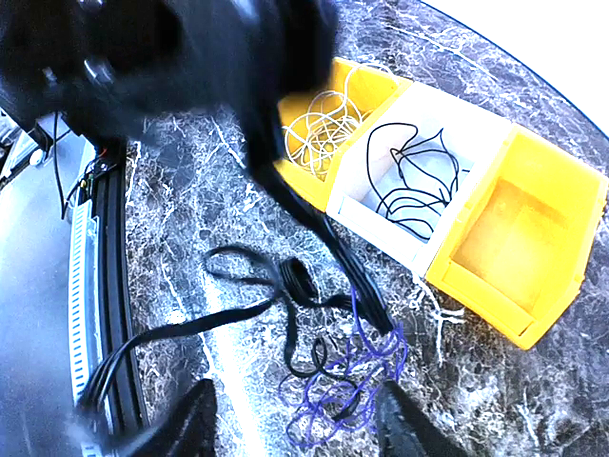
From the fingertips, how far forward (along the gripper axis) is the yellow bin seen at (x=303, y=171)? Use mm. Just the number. 282
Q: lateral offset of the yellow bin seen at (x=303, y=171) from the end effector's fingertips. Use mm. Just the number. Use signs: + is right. +6
